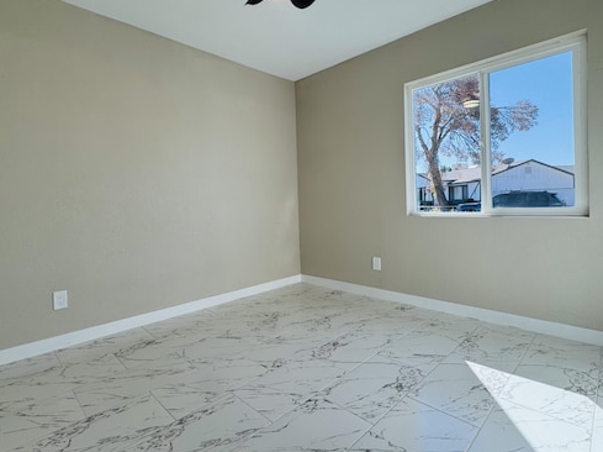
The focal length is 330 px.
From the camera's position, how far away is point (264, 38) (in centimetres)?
305

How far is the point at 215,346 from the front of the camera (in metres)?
2.48

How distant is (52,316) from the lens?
2.38 m

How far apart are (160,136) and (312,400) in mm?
2482

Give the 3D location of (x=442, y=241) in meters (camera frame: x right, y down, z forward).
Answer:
(1.26, 0.13, 3.12)

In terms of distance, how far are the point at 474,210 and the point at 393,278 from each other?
996mm

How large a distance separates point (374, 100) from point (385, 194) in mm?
987

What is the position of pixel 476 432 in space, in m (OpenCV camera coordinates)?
(0.76, 0.90, 1.57)

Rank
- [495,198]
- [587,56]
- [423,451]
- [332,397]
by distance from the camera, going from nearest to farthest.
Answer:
[423,451] → [332,397] → [587,56] → [495,198]

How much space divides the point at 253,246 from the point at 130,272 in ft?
4.51

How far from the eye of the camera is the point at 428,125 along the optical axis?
3248 mm

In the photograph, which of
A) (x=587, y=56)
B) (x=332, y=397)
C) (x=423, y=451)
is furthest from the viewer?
(x=587, y=56)

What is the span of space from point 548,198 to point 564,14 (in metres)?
1.28

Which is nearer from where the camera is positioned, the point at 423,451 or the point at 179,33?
the point at 423,451

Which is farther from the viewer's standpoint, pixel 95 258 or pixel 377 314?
pixel 377 314

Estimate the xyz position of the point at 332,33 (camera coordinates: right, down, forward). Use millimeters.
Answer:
(279, -1784, 3034)

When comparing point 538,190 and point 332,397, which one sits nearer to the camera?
point 332,397

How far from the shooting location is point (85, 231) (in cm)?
253

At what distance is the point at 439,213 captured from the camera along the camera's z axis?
3215 mm

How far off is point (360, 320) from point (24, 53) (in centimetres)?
329

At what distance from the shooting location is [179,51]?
10.0 feet

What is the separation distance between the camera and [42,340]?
92.0 inches

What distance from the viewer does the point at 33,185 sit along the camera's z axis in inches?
89.1
